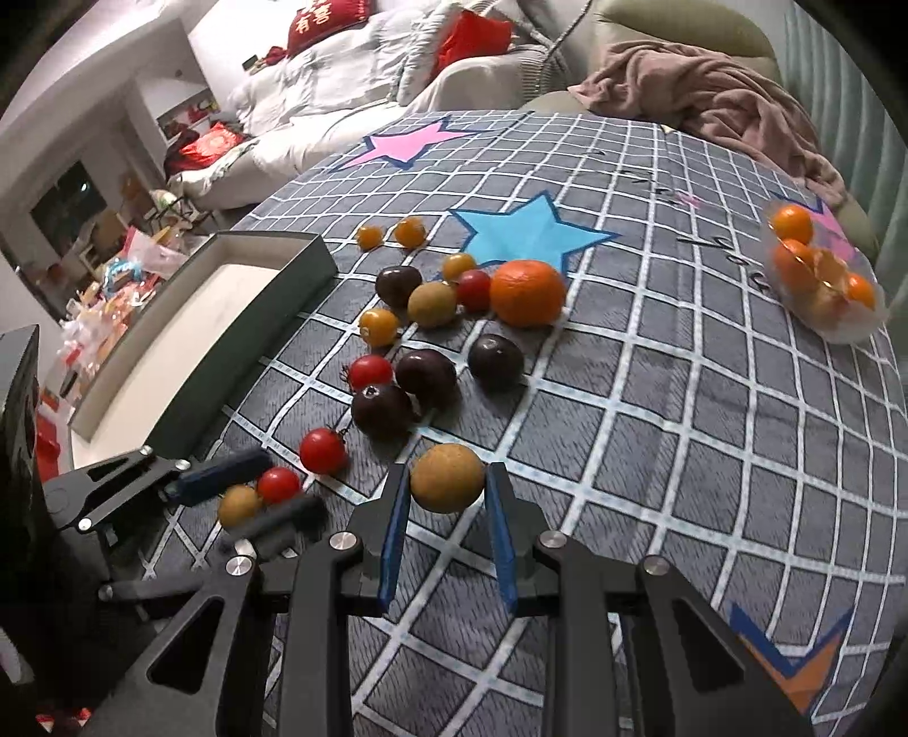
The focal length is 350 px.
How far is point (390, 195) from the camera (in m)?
0.31
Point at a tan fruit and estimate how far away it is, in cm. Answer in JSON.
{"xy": [447, 478], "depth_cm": 11.0}
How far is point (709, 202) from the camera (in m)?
0.22
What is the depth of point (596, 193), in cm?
24.8
